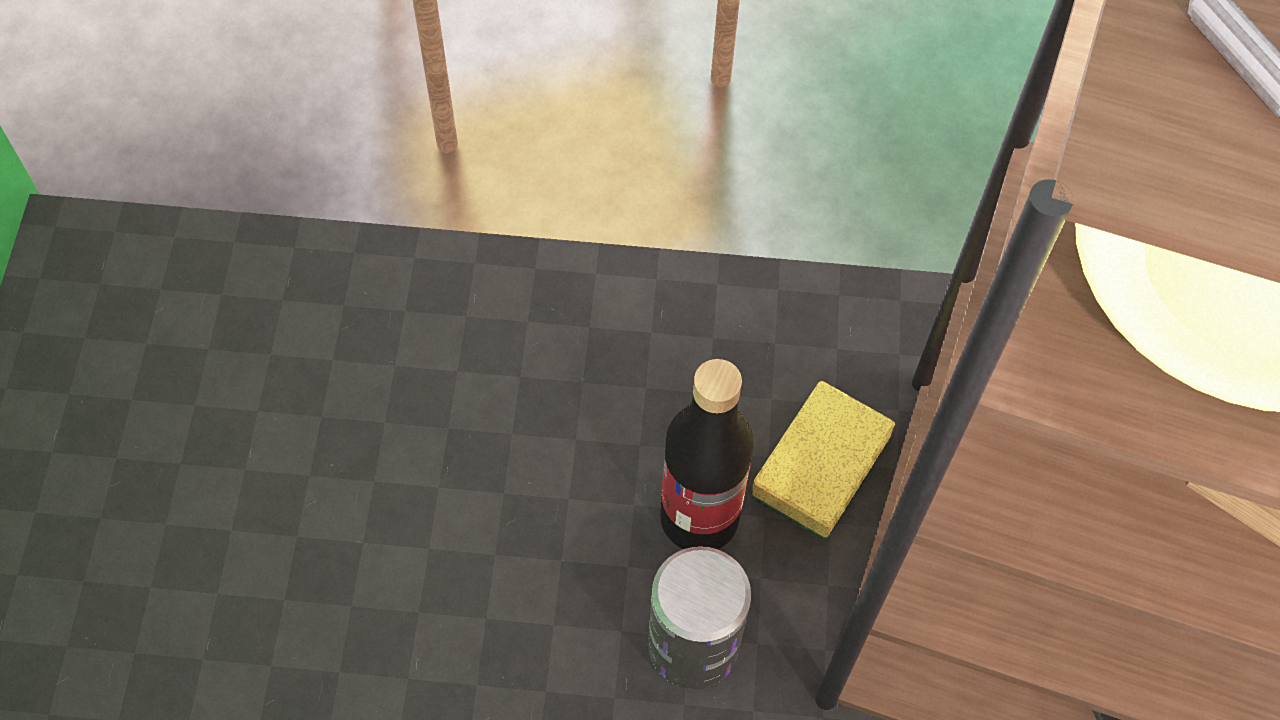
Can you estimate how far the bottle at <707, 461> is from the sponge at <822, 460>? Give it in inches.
6.6 in

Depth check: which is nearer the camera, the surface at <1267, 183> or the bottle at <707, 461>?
The surface at <1267, 183>

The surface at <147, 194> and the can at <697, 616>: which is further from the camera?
The surface at <147, 194>

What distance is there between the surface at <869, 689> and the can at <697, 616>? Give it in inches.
6.7 in

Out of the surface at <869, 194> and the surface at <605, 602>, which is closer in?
The surface at <605, 602>

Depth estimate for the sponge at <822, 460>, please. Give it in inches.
47.2 in

